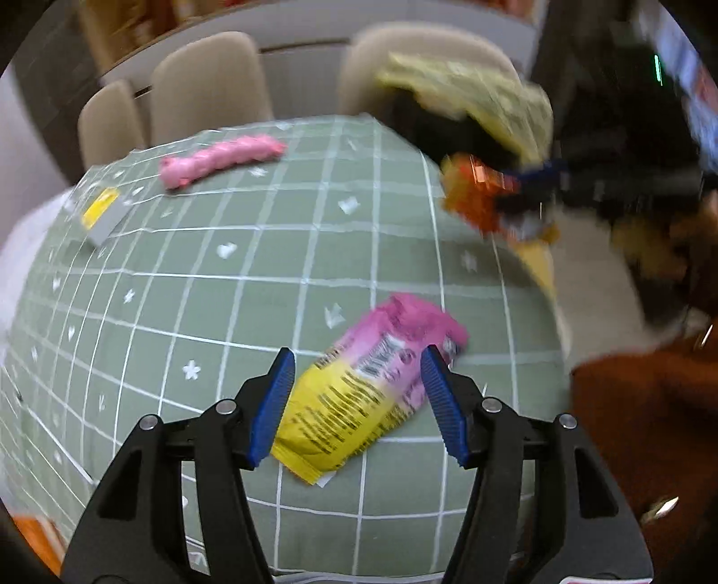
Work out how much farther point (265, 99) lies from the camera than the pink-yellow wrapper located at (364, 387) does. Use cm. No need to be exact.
51
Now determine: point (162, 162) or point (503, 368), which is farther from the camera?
point (162, 162)
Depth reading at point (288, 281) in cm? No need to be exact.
19
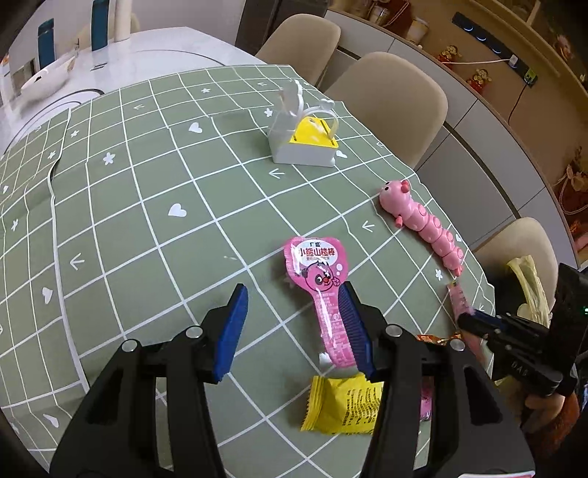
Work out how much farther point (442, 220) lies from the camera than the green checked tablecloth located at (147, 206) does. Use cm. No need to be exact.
12
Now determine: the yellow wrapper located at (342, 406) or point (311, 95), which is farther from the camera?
point (311, 95)
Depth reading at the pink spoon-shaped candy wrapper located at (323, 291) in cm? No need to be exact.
15
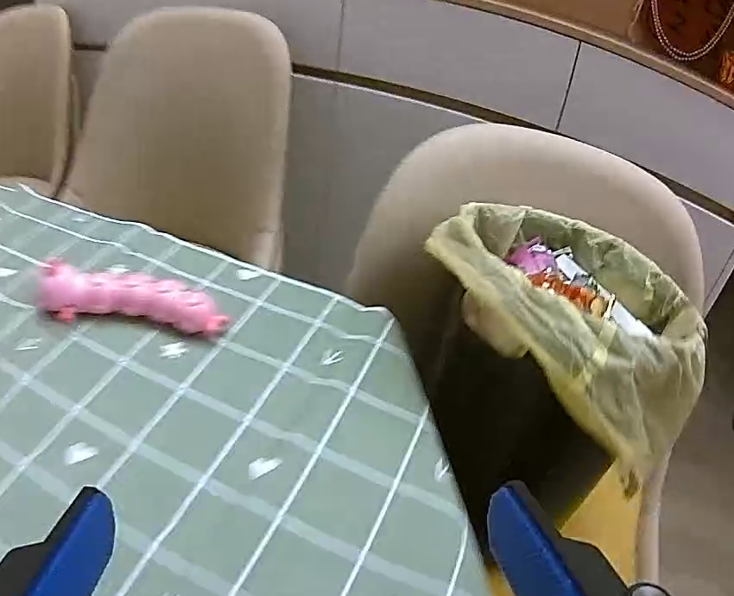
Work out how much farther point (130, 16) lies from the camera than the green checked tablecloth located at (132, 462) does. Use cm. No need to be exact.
72
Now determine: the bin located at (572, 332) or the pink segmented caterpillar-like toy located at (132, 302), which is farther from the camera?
pink segmented caterpillar-like toy
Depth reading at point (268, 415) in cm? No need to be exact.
31
